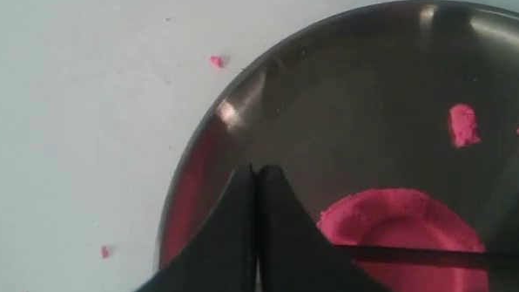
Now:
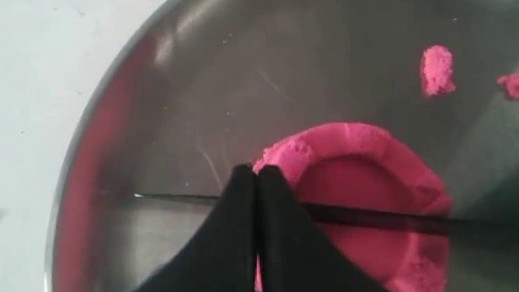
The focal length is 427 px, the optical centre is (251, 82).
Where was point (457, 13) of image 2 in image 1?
[478, 76]
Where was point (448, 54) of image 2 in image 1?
[471, 111]
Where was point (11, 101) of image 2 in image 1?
[118, 159]
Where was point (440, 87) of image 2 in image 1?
[466, 140]
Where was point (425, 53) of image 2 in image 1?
[451, 111]
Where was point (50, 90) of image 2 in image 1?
[147, 149]
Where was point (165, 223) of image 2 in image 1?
hidden
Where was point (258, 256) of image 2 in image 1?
on the gripper
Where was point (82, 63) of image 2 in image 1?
[170, 127]
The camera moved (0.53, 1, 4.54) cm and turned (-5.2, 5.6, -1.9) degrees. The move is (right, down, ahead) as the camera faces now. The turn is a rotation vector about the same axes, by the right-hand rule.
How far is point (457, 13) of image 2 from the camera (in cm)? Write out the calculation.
Match in image 1: (478, 76)
Lens distortion: small
Corrected for the turn = (478, 76) rotated by (5.2, -5.6, 1.9) degrees = (429, 45)
Shift in y = 45 − 13 = 32 px
Pixels from centre = 45 − 82 = -37 px
Depth = (focal length × move down − pixels from centre × move ahead) ÷ shift = (427 × 1 − (-37) × 4.54) ÷ 32 = (427 − (-167.98)) ÷ 32 = 594.98 ÷ 32 = 18.6 cm
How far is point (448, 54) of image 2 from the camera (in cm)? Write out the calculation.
Match in image 1: (471, 111)
Lens distortion: small
Corrected for the turn = (471, 111) rotated by (5.2, -5.6, 1.9) degrees = (420, 78)
Shift in x = 420 − 448 = -28 px
Pixels from centre = 420 − 251 = 169 px
Depth = (focal length × move right − pixels from centre × move ahead) ÷ shift = (427 × 0.53 − 169 × 4.54) ÷ (-28) = (226.31 − 767.26) ÷ (-28) = -540.95 ÷ (-28) = 19.3 cm
